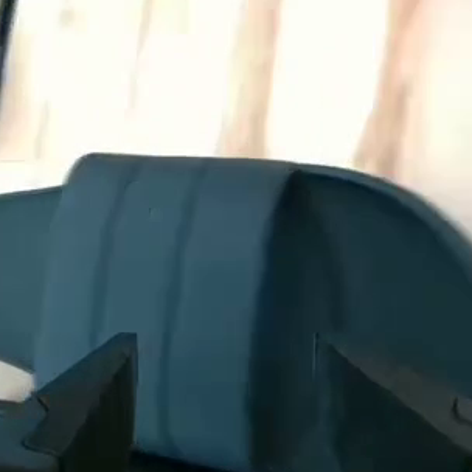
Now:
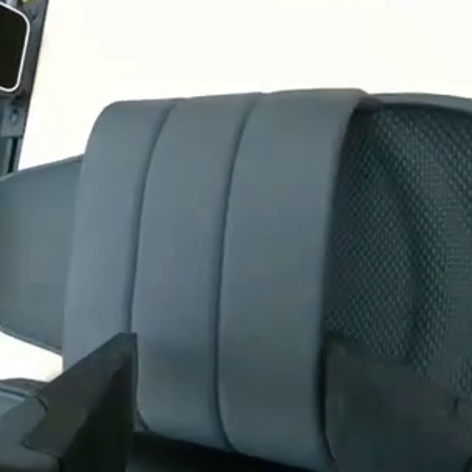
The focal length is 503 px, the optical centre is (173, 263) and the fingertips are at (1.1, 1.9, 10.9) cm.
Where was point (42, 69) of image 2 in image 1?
[3, 114]
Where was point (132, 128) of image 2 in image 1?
[106, 175]
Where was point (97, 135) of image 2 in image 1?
[73, 180]
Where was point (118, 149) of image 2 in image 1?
[93, 192]
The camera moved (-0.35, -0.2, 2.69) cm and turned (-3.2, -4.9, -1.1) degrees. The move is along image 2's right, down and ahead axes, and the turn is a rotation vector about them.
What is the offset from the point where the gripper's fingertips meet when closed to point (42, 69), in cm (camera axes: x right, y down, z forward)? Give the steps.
In image 1: (3, 114)
Lens distortion: small, but there's too little parallax to triangulate reliably
Estimated depth ≈ 26.8 cm
Right of the camera ≈ -7.1 cm
Down from the camera ≈ -10.5 cm
From the fingertips = (right, down, depth) − fingertips = (-7.1, -10.5, 26.8) − (1.1, 1.9, 10.9) = (-8.2, -12.4, 15.9) cm
Between the fingers? no
